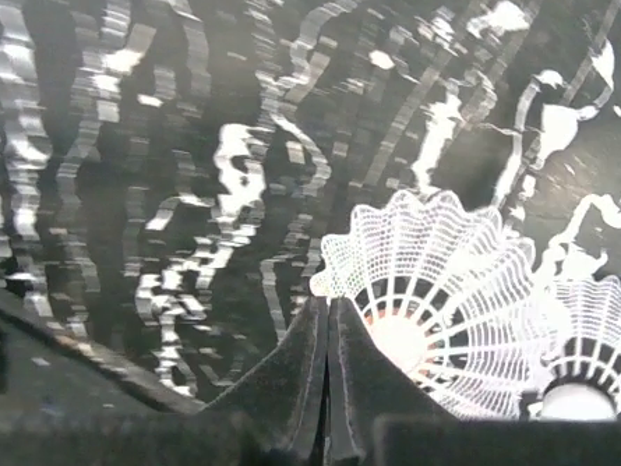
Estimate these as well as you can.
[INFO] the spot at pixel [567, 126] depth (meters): 0.239
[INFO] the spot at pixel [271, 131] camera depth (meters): 0.305
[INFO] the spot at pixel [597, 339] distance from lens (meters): 0.234
